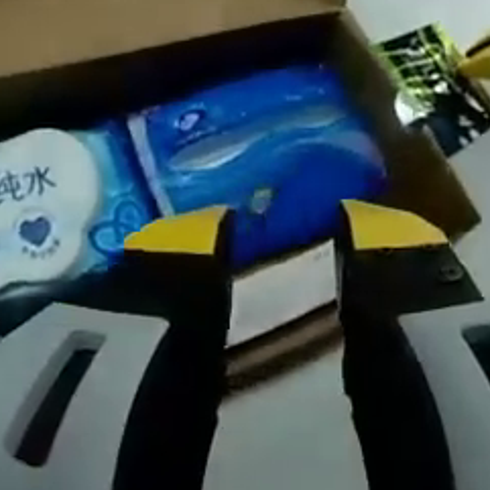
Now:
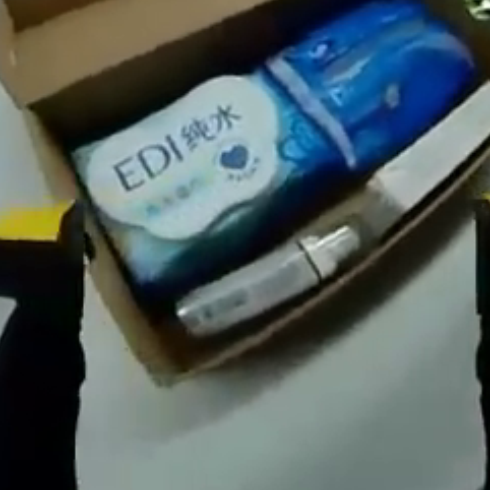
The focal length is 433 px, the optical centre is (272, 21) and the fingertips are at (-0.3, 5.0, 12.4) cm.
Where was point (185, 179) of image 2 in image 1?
out of view
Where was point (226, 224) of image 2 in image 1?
[13, 295]
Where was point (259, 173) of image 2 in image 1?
[55, 257]
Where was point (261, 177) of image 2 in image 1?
[56, 262]
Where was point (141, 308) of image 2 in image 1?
out of view
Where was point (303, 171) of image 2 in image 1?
[113, 267]
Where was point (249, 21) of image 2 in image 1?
[125, 65]
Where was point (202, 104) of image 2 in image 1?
[21, 157]
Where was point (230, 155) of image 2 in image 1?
[31, 226]
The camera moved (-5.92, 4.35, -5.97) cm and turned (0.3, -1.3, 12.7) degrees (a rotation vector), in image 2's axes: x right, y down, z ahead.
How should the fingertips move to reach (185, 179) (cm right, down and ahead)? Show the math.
Match in image 1: out of view, so can't triangulate
Estimated depth ≈ 20.7 cm
Right of the camera ≈ -4.4 cm
Down from the camera ≈ 8.0 cm
Offset = (right, down, depth) - fingertips = (-4.4, 8.0, 20.7) - (-0.3, 5.0, 12.4) = (-4.1, 3.0, 8.3) cm
Between the fingers? no
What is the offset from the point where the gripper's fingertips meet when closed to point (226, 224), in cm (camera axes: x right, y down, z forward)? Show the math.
Match in image 1: (13, 295)
Lens distortion: too large to triangulate
Estimated depth ≈ 19.9 cm
Right of the camera ≈ -2.3 cm
Down from the camera ≈ 10.2 cm
Offset = (right, down, depth) - fingertips = (-2.3, 10.2, 19.9) - (-0.3, 5.0, 12.4) = (-2.0, 5.2, 7.5) cm
Between the fingers? no
